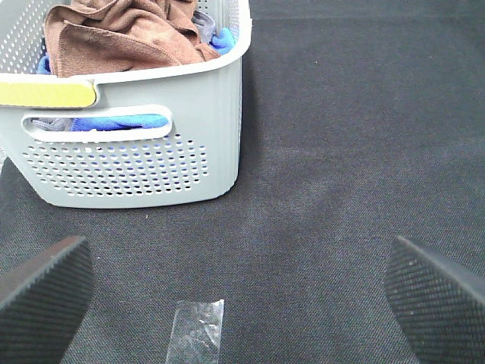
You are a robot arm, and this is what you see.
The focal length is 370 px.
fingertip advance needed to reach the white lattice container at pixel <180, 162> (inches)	9.5
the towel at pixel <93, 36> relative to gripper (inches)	6.3 left, 2.3 up, 13.7 forward
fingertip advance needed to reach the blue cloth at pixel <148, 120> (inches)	9.1
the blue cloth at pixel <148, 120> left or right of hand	left
